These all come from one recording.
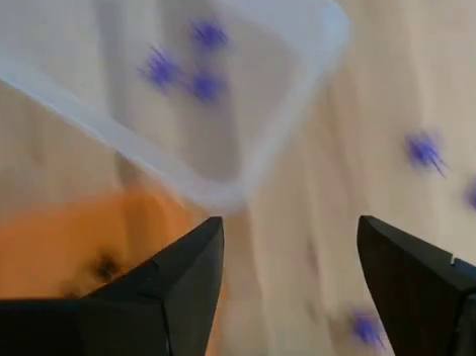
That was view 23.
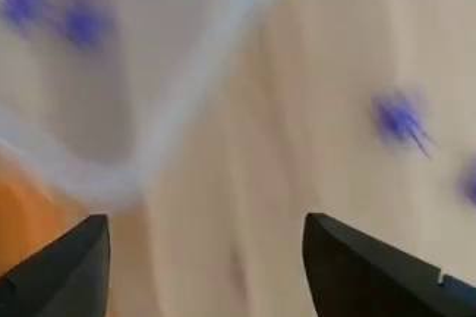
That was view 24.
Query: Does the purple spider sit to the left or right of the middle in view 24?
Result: right
